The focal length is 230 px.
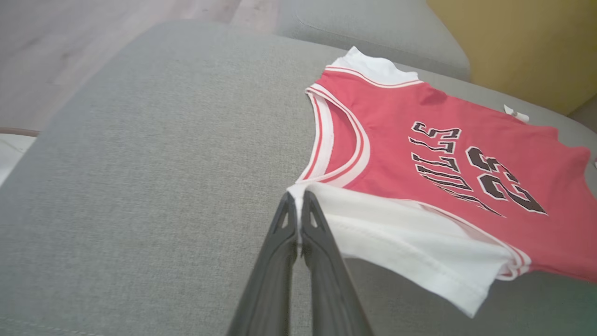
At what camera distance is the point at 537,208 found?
26.3 centimetres

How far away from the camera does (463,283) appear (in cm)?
11.4

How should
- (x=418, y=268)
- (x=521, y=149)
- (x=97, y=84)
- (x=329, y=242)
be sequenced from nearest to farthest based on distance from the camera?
1. (x=329, y=242)
2. (x=418, y=268)
3. (x=97, y=84)
4. (x=521, y=149)

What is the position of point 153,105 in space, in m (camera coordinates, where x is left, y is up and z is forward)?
(0.165, 0.083, 0.257)

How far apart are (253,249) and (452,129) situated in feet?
1.038

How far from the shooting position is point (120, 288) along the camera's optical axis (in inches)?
6.48

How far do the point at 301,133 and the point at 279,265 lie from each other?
0.216 m

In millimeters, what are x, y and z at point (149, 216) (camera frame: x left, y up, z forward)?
(127, -33, 192)

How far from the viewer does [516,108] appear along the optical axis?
443 millimetres

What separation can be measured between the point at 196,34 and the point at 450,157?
0.420m

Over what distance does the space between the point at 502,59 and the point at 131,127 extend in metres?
0.867

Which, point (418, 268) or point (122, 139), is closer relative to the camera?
point (418, 268)

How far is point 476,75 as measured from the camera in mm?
671

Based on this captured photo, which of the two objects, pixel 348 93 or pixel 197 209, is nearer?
pixel 197 209

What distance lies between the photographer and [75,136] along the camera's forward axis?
0.729 feet

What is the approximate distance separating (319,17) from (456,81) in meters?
0.359

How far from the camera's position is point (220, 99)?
27.7cm

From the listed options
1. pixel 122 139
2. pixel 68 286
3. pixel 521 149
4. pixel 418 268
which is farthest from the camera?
pixel 521 149

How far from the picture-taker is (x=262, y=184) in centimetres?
22.5

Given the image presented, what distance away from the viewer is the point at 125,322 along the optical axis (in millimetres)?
156

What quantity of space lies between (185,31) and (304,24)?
0.314 m

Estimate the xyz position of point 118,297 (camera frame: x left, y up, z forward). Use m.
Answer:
(0.132, -0.088, 0.161)

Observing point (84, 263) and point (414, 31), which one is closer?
point (84, 263)
